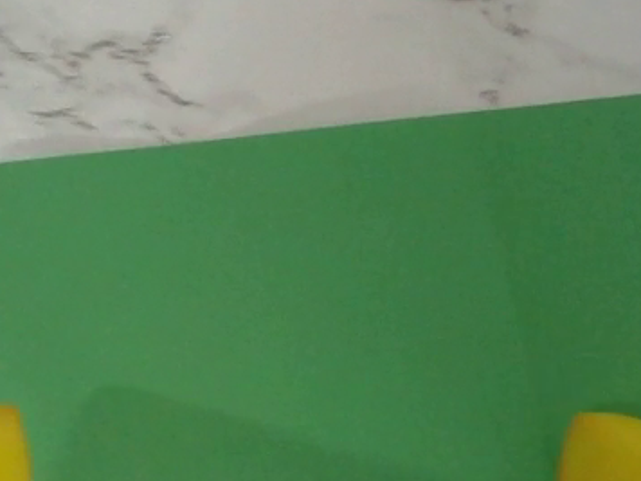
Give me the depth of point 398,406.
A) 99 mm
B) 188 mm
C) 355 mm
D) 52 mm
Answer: A
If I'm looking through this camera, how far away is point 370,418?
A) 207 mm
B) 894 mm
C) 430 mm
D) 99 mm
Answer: D
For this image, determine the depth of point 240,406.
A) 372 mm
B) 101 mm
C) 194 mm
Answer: B
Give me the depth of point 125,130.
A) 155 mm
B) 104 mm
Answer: B
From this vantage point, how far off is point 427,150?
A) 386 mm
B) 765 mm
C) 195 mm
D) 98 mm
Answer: D
